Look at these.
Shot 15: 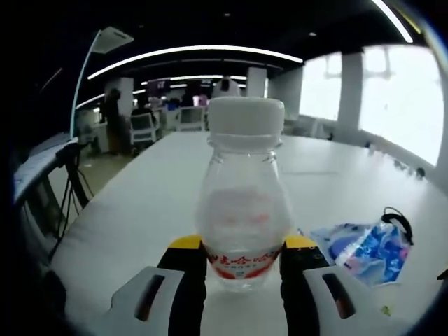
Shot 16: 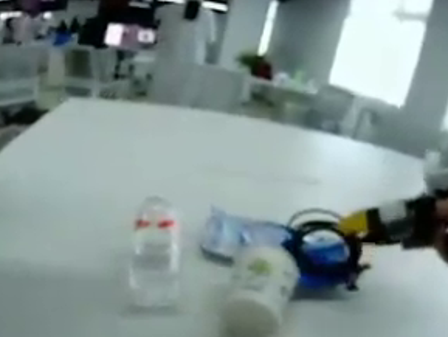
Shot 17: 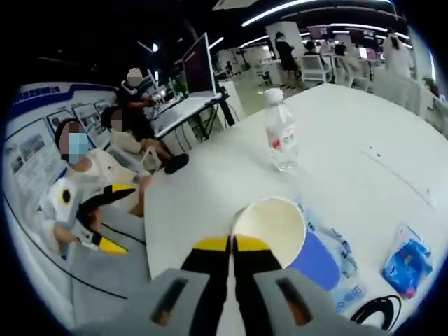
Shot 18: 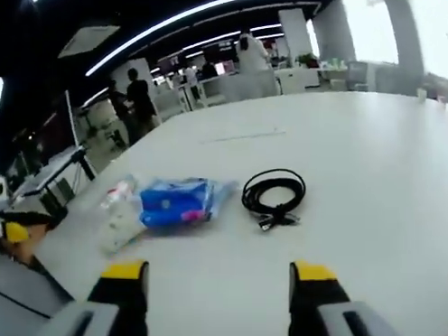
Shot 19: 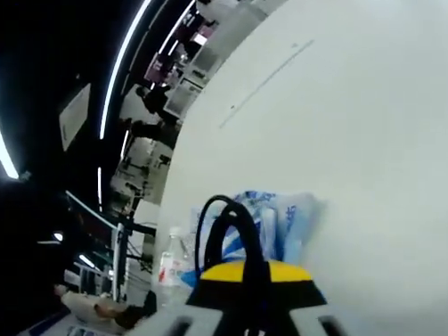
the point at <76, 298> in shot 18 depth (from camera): 18.7 cm
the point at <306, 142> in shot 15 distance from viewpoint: 89.2 cm
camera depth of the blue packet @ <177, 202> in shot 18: 32.2 cm
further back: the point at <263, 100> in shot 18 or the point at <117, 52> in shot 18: The point at <117, 52> in shot 18
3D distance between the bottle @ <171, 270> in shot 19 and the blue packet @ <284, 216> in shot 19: 23.2 cm
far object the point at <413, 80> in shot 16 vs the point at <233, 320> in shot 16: The point at <413, 80> in shot 16
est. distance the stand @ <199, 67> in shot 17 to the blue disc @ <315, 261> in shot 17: 65.3 cm
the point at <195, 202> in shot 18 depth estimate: 30.5 cm
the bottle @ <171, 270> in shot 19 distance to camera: 27.8 cm
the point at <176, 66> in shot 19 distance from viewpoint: 310.9 cm
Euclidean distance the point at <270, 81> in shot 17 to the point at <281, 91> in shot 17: 439.6 cm
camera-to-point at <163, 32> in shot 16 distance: 266.3 cm
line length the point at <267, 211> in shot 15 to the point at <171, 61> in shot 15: 557.6 cm
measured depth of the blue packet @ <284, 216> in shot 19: 15.5 cm
